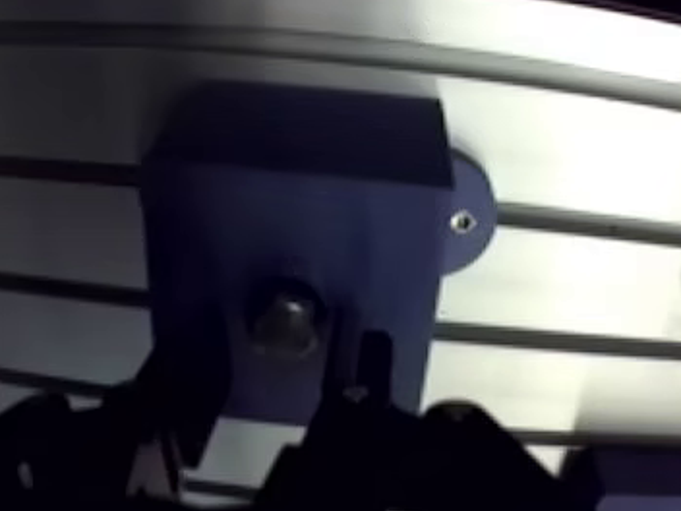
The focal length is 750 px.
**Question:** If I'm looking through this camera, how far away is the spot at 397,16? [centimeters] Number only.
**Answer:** 21.6

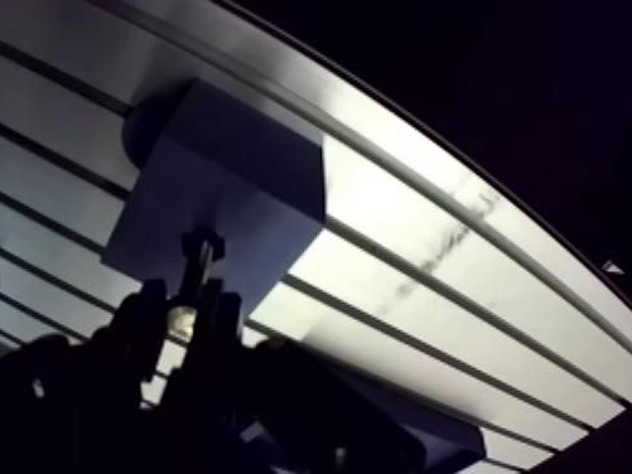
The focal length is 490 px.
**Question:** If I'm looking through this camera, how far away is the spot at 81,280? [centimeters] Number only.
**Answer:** 30.6

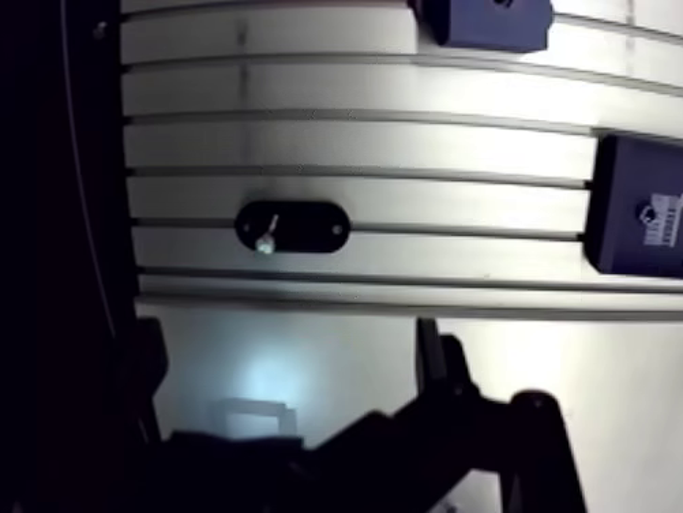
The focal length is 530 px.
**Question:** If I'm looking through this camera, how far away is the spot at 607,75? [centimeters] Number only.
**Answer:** 40.5

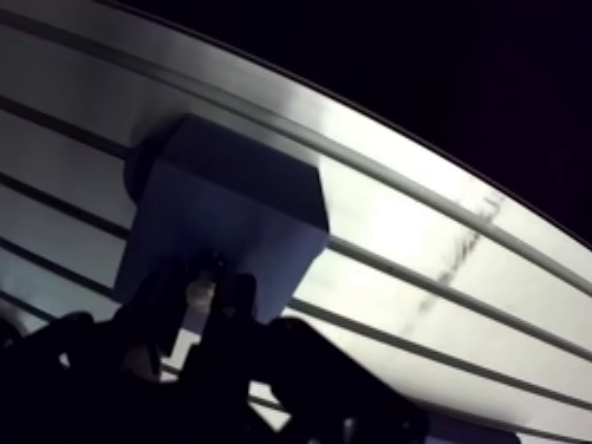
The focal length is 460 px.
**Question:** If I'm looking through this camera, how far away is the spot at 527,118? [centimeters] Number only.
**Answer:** 94.4

